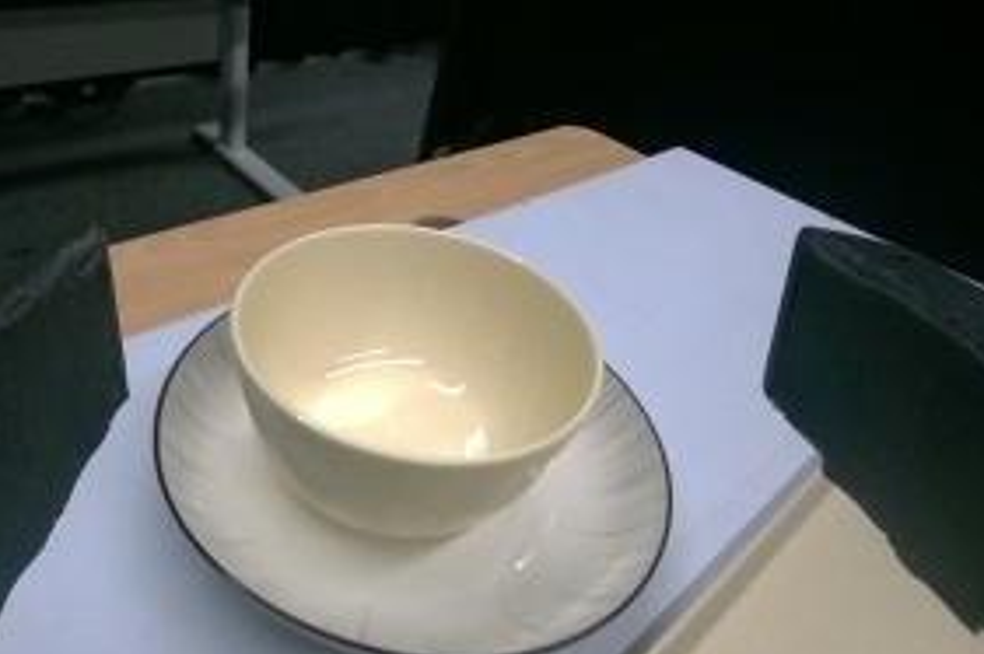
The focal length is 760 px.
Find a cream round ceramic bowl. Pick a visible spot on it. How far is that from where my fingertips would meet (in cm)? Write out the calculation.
Where the fingertips would meet: pixel (429, 271), depth ~ 10.8 cm
Cream round ceramic bowl: pixel (418, 351), depth ~ 31.5 cm
Forward = object depth - fingertip depth = 31.5 - 10.8 = 20.7 cm
Right of the fingertips ~ 0.5 cm
Down from the fingertips ~ 2.4 cm
Straight-line distance = sqrt(forward**2 + right**2 + down**2) = sqrt(20.7**2 + 0.5**2 + 2.4**2) = 20.8 cm
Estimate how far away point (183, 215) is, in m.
1.69
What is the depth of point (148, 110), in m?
2.13
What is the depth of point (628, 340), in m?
0.39
